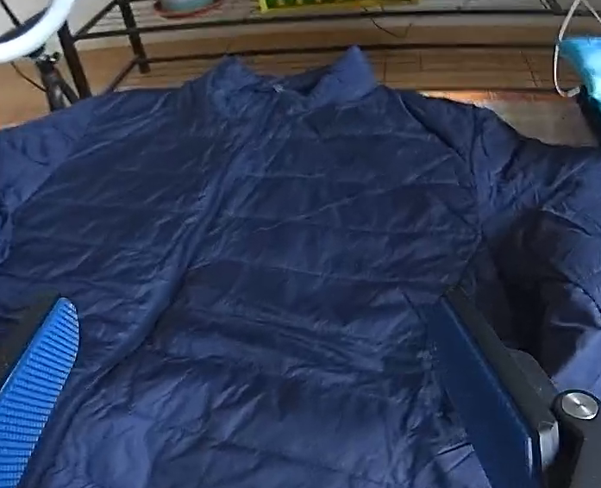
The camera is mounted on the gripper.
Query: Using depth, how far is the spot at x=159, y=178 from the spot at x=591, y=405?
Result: About 46.4 centimetres.
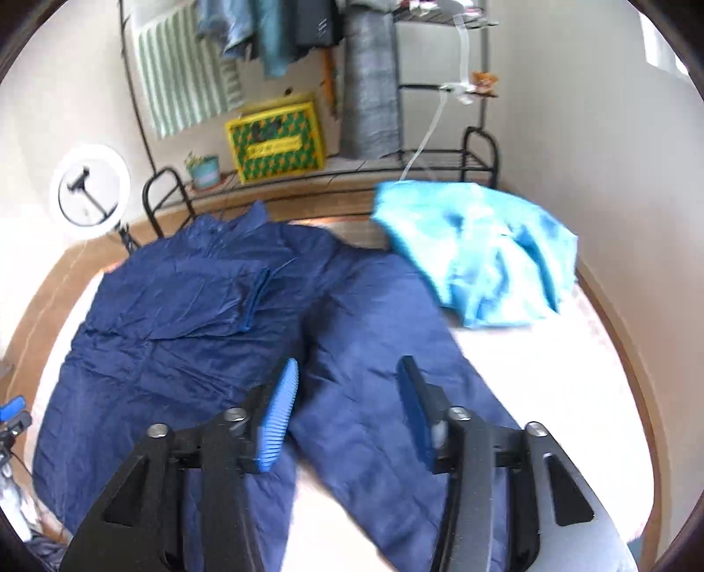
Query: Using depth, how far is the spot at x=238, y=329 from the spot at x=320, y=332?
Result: About 13.2 centimetres.
